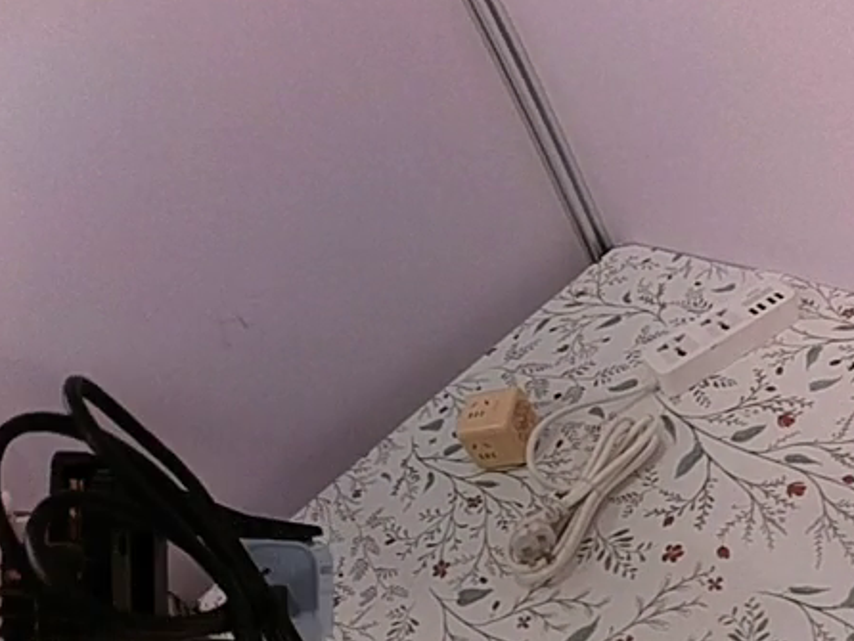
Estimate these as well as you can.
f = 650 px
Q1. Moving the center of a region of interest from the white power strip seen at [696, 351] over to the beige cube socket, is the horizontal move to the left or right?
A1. left

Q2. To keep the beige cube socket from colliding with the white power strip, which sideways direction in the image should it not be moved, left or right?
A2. right

